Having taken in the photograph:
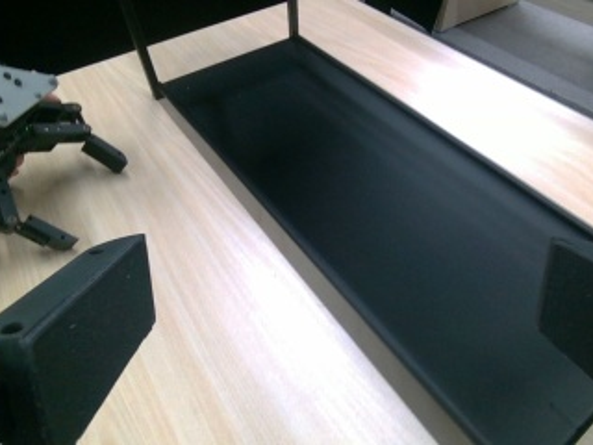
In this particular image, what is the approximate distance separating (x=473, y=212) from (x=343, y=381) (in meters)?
0.17

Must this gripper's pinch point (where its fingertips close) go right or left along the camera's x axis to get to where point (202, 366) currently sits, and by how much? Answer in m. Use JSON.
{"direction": "left", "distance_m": 0.070}

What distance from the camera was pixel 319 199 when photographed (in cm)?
33.1

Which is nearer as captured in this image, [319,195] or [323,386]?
[323,386]

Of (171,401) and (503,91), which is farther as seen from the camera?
(503,91)

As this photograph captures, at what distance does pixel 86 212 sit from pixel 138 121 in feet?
0.42

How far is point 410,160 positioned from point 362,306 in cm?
16.1

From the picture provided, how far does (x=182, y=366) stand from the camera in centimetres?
25.2

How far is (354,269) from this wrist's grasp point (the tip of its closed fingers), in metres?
0.18

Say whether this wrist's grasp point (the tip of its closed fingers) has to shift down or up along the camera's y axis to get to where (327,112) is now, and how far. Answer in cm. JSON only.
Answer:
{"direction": "up", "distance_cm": 11.9}

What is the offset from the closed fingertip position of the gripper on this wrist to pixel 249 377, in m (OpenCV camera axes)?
(-0.040, 0.088, 0.134)

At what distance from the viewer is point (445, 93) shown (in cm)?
44.6

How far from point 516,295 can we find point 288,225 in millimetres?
168

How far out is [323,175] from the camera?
350 millimetres

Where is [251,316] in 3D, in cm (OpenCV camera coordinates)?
(-3.0, 6.3, 27.3)

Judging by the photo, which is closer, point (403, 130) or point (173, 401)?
point (173, 401)

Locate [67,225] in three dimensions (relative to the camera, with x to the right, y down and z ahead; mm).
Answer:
(-185, 2, 329)

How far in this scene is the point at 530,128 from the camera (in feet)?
1.32

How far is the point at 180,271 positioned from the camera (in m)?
0.30

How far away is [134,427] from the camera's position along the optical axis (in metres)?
0.23

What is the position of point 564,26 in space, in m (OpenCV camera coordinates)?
(1.269, -0.927, 1.858)

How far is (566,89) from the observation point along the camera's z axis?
151.5 cm

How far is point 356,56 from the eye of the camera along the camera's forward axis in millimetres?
502

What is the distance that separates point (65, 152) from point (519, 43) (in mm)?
1982

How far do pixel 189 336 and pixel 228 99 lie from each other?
0.26 metres
